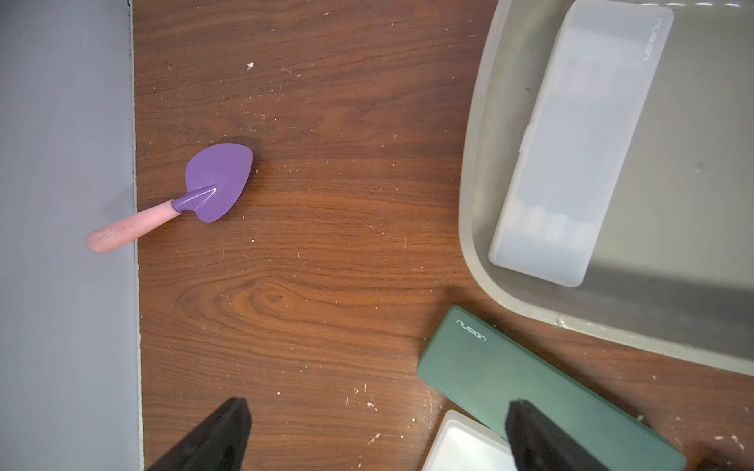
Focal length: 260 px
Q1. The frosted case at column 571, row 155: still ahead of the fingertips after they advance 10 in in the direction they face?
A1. no

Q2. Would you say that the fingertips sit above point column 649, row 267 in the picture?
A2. no

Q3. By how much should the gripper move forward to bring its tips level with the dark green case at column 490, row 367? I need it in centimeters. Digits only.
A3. 9.3

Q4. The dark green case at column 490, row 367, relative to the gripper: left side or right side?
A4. right

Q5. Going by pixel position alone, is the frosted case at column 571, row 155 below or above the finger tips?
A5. above

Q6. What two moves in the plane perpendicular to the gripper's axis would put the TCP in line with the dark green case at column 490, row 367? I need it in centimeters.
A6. right by 9.5, then down by 9.5

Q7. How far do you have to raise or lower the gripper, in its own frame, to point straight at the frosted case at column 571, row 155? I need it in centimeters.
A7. up by 5.7

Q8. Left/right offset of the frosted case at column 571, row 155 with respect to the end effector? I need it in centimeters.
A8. right by 14.9

